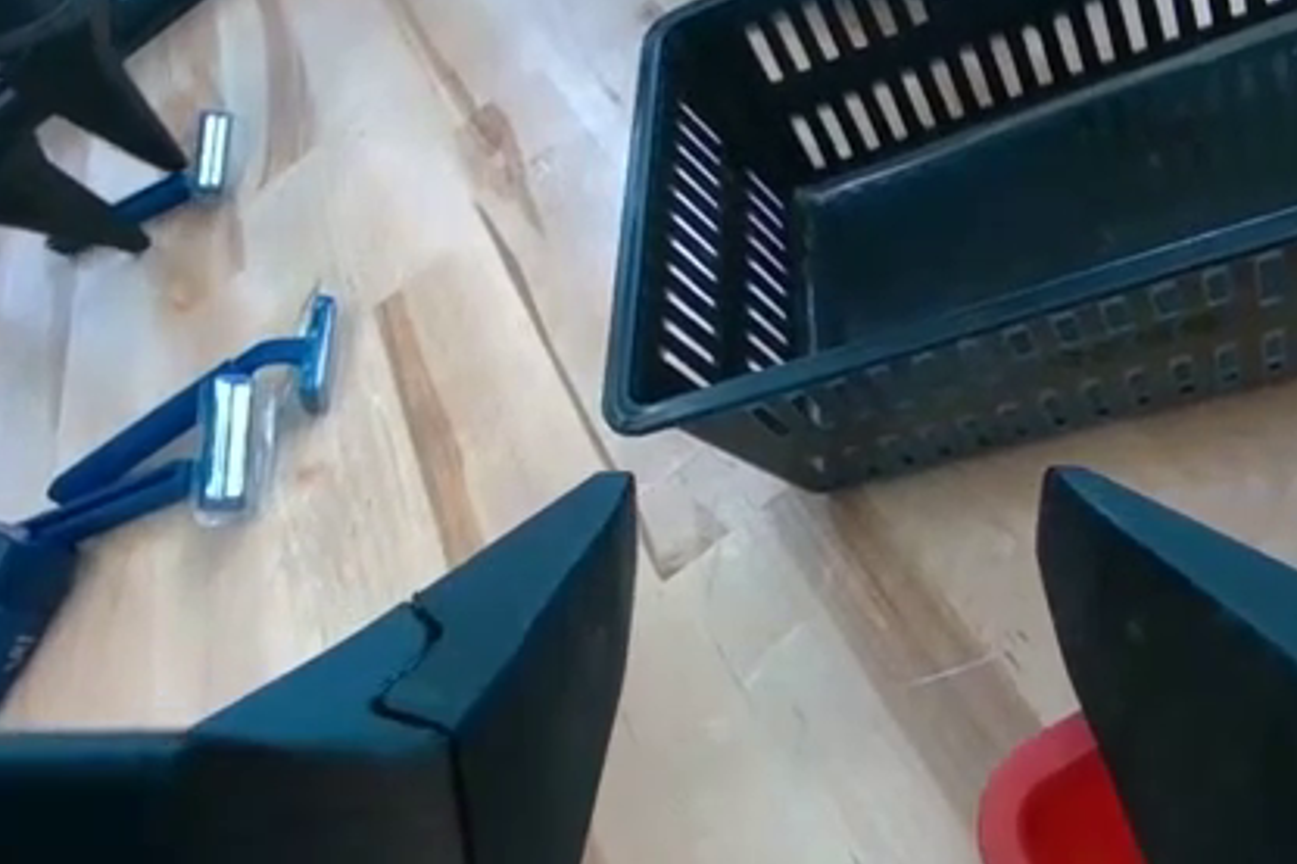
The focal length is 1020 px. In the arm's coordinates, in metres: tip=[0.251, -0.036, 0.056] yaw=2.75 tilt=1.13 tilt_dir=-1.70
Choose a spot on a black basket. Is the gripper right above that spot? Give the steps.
Black basket: at (1139, 169)
Going straight down, the gripper lands at: (1046, 735)
Gap right in the image ~ 0.041 m
Gap up in the image ~ 0.109 m
Image right, in the arm's axes = (cos(yaw), sin(yaw)) = (cos(2.75), sin(2.75)) = (-0.924, 0.382)
Image up, in the arm's axes = (-sin(yaw), cos(yaw)) = (-0.382, -0.924)
Move = gap right * image right + gap up * image up = 0.041 * (-0.924, 0.382) + 0.109 * (-0.382, -0.924) = (-0.080, -0.085) m
Target = tip + move = (0.251, -0.036) + (-0.080, -0.085) = (0.171, -0.121) m
Distance to move = sqrt((-0.080)**2 + (-0.085)**2) = 0.117 m
Lined up (within 0.02 m)? 0.117 >= 0.02, so no
